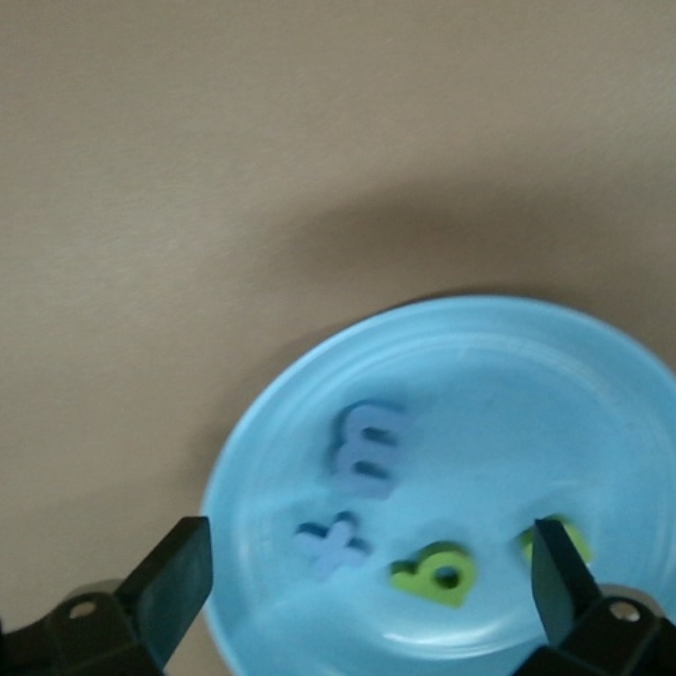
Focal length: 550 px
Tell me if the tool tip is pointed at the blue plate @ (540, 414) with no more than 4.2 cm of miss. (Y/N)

N

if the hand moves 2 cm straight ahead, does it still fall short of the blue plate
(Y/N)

Y

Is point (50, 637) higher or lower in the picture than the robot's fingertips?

lower

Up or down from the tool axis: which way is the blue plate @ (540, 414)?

up

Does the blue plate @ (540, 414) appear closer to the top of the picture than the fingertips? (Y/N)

Y

